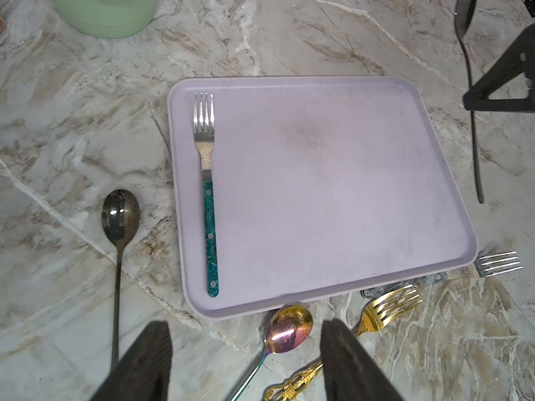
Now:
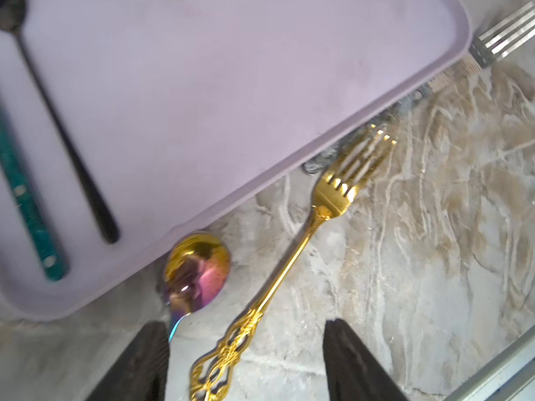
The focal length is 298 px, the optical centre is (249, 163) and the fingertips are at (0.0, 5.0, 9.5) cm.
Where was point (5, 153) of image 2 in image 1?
[209, 211]
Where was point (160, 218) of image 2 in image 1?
[274, 285]
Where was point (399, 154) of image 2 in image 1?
[419, 308]
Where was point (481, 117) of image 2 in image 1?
[473, 307]
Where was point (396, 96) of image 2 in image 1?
[426, 272]
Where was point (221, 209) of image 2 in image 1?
[309, 297]
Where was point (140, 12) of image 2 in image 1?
[294, 163]
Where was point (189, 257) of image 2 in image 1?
[291, 317]
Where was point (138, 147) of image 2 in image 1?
[273, 237]
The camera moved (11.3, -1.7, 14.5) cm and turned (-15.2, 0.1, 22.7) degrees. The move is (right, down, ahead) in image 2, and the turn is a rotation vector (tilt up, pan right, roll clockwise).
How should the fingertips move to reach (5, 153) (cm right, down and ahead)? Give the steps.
Same point in image 1: (209, 211)
Lens distortion: small
With the camera's turn undone = (209, 211) rotated by (15.2, -0.1, -22.7) degrees = (215, 145)
Disparity in x = 215 − 5 = 210 px
Pixels from centre = 215 − 249 = -34 px
Depth = (focal length × move right − pixels from centre × move ahead) / disparity = (298 × 11.3 − (-34) × 14.5) / 210 = (3367.4 − (-493)) / 210 = 3860.4 / 210 = 18.4 cm
Right of the camera = (x − centre x) × depth / focal length = (5 − 249) × 18.4 / 298 = -15.1 cm
Down from the camera = (y − centre y) × depth / focal length = (153 − 163) × 18.4 / 298 = -0.6 cm
Offset = (right, down, depth) − fingertips = (-15.1, -0.6, 18.4) − (0.0, 5.0, 9.5) = (-15.1, -5.6, 8.9) cm
Between the fingers? no
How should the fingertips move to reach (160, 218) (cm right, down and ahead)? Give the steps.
Same point in image 1: (274, 285)
Lens distortion: small
With the camera's turn undone = (274, 285) rotated by (15.2, -0.1, -22.7) degrees = (299, 184)
Disparity in x = 299 − 160 = 139 px
Pixels from centre = 299 − 249 = 50 px
Depth = (focal length × move right − pixels from centre × move ahead) / disparity = (298 × 11.3 − 50 × 14.5) / 139 = (3367.4 − 725) / 139 = 2642.4 / 139 = 19.0 cm
Right of the camera ≈ -5.7 cm
Down from the camera ≈ 3.3 cm
Offset = (right, down, depth) − fingertips = (-5.7, 3.3, 19.0) − (0.0, 5.0, 9.5) = (-5.7, -1.7, 9.5) cm
Between the fingers? no
